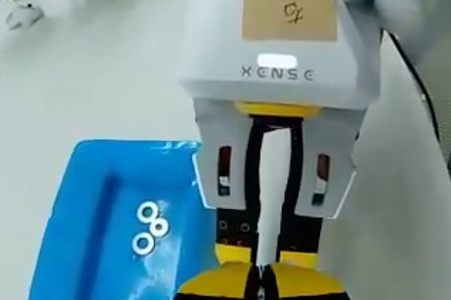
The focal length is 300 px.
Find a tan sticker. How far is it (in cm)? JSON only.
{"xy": [276, 13], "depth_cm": 7.8}
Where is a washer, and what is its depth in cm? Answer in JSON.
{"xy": [144, 243], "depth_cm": 22.2}
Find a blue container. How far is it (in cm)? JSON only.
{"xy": [97, 290], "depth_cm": 19.3}
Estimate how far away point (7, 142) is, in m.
0.299
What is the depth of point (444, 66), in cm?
32.9
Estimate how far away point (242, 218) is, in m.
0.156
